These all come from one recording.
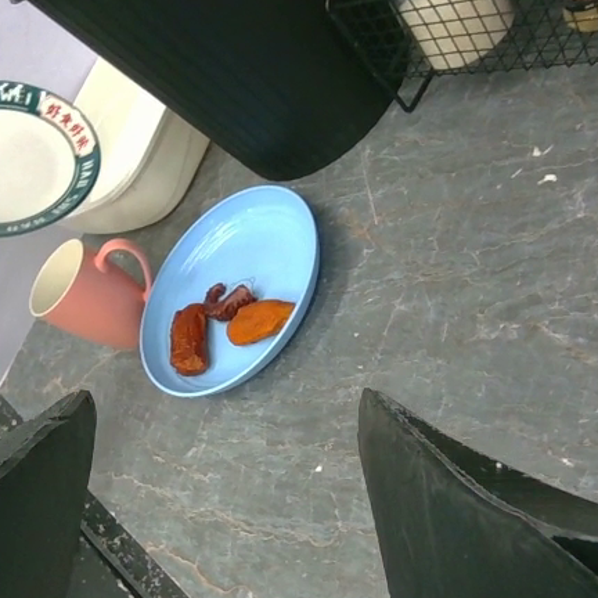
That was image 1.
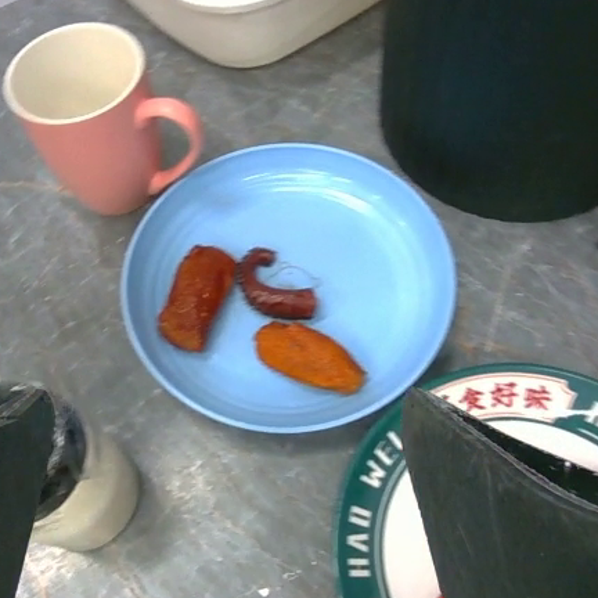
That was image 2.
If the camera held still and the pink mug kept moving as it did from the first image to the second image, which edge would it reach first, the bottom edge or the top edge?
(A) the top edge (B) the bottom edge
A
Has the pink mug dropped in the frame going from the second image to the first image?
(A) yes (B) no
A
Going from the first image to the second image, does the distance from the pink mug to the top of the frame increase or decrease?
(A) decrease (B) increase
A
